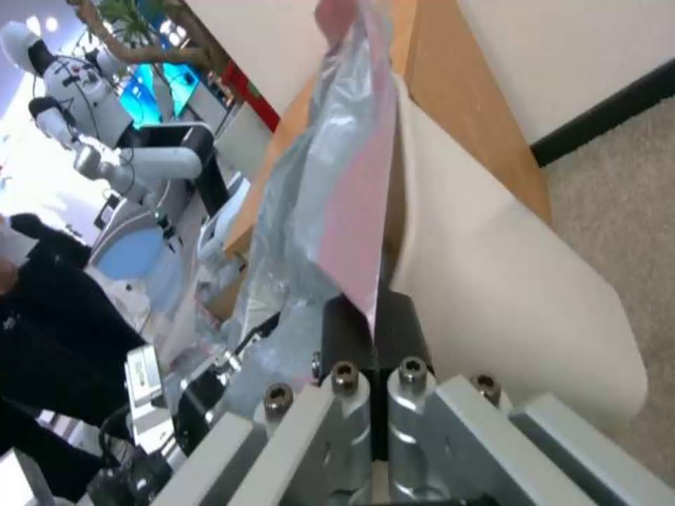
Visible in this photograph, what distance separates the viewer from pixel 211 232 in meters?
2.08

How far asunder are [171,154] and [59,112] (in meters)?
0.51

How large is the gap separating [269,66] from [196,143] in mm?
1422

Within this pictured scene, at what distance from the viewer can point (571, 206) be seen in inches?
27.39

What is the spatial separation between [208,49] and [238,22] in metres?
0.58

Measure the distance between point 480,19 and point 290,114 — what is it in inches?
15.81

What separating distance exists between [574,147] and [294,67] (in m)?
0.64

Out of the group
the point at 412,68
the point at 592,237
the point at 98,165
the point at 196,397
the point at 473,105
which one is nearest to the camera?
the point at 196,397

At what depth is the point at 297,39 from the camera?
2.377ft

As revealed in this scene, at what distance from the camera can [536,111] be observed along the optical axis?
0.74 metres

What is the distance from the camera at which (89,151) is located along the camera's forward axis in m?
1.57

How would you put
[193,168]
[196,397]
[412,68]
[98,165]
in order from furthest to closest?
[193,168] → [98,165] → [412,68] → [196,397]

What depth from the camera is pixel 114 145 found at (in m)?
1.82

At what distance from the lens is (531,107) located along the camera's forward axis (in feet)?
2.41

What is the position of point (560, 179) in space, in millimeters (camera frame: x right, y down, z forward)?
(485, -123, 745)

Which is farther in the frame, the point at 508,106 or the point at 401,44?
the point at 508,106

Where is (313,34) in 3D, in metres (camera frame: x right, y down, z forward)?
(-0.053, -0.344, 0.714)

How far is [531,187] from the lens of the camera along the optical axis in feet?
2.15

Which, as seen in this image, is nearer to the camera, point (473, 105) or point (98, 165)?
point (473, 105)

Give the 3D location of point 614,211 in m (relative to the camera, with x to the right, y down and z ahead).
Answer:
(0.511, -0.060, 0.628)

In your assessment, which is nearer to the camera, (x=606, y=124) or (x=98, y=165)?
(x=606, y=124)

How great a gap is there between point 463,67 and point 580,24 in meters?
0.28

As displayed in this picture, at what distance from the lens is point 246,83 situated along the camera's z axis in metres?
1.00
